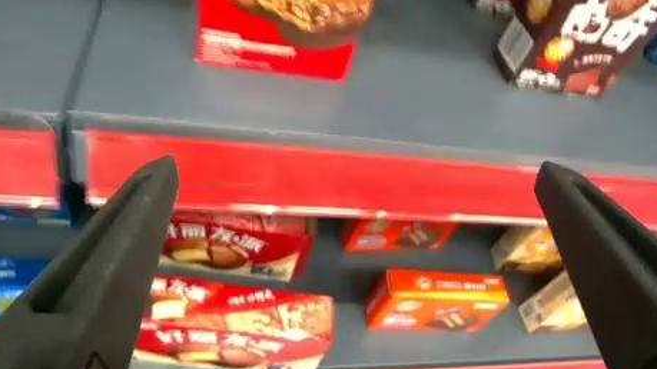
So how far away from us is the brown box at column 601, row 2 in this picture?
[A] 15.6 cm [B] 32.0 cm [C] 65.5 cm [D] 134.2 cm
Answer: B
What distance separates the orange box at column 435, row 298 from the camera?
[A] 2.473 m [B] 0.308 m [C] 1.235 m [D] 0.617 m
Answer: D
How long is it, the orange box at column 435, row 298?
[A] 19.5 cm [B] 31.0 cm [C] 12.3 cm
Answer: A
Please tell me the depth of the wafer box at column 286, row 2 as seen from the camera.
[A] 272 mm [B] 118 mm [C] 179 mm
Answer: A
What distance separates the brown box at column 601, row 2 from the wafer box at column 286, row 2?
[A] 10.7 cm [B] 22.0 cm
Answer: B
